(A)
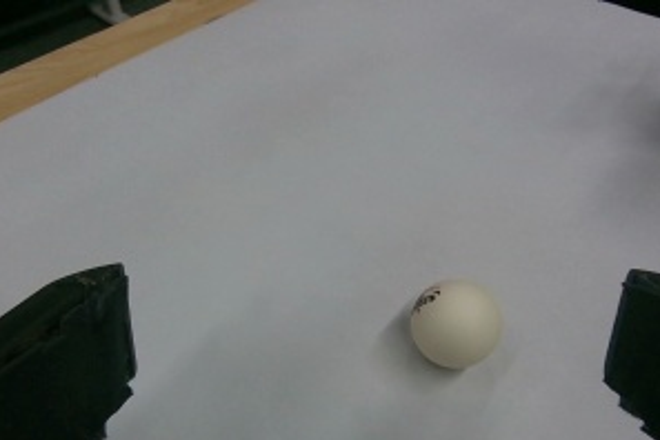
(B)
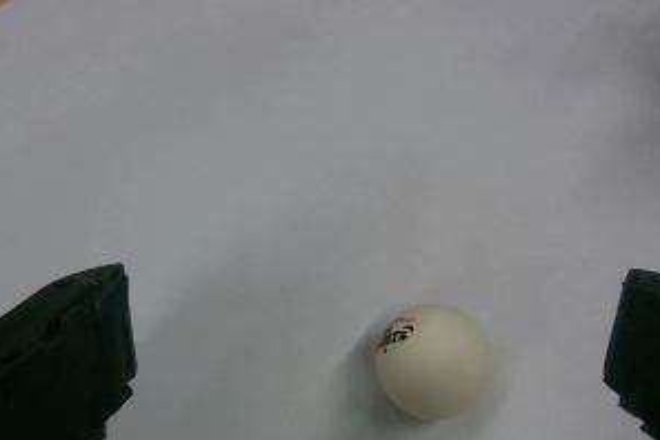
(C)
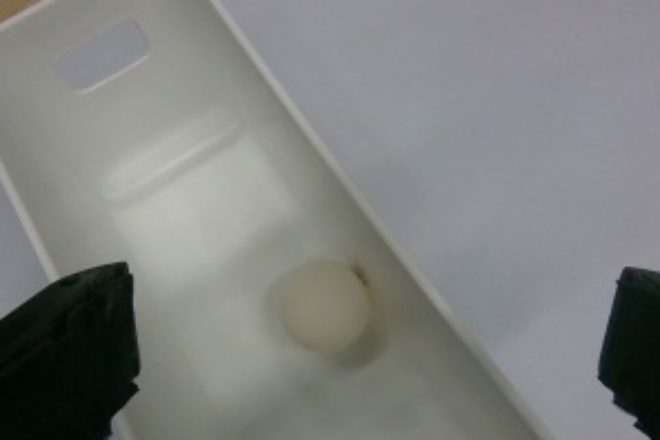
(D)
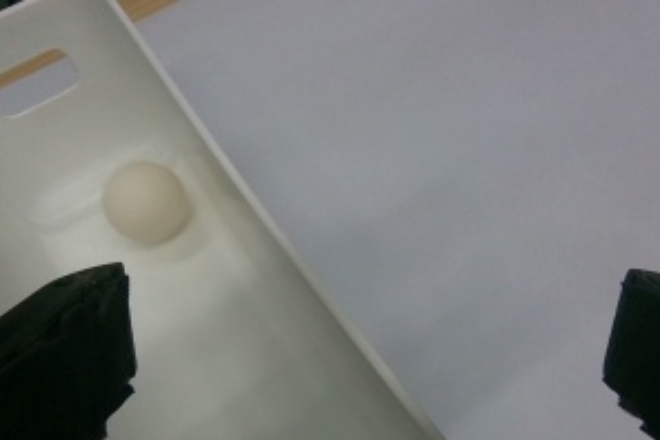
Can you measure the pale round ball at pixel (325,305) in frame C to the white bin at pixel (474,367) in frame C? 101 mm
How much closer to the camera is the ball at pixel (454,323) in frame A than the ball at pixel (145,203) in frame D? 33 mm
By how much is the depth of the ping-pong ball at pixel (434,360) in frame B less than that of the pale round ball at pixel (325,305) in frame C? 74 mm
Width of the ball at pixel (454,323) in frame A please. 39 mm
